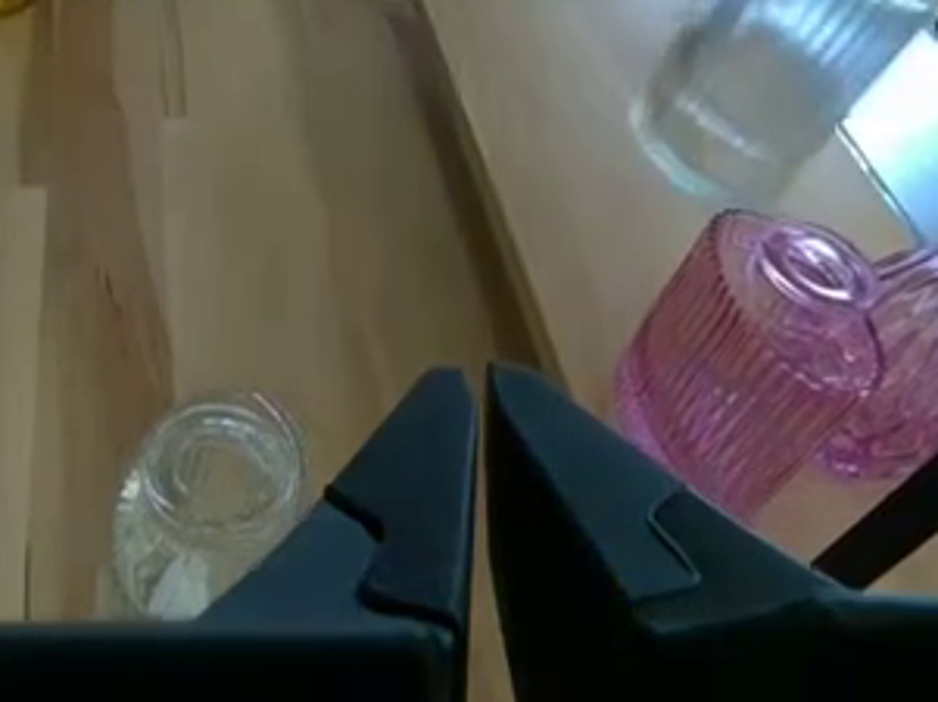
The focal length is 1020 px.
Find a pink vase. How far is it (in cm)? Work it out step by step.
Pixel: (752, 357)
Edges: (665, 287), (840, 418)
Size in pixels = √((840 - 665)² + (418 - 287)²) = 219 px
Real size ≈ 6.3 cm
Distance from the camera = focal length × real size / size in pixels = 1020 × 6.3 / 219 = 29.3 cm
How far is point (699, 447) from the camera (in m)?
0.291
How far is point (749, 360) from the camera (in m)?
0.269
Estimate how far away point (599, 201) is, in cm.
39.9
